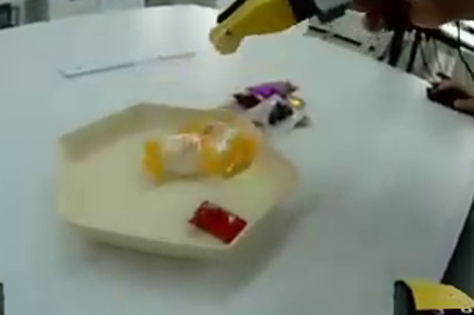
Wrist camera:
In the actual world, the cream hexagonal tray located at 107,197 is how far from the orange-wrapped snack located at 208,147 in cm? Tell me briefly.
Looks like 10.7 cm.

Report the longest visible dimension of the orange-wrapped snack. (in cm) Tell me briefly.
Approximately 10.9 cm.

Let me know the depth of the orange-wrapped snack. (in cm) Tell me briefly.
Approximately 32.0 cm.

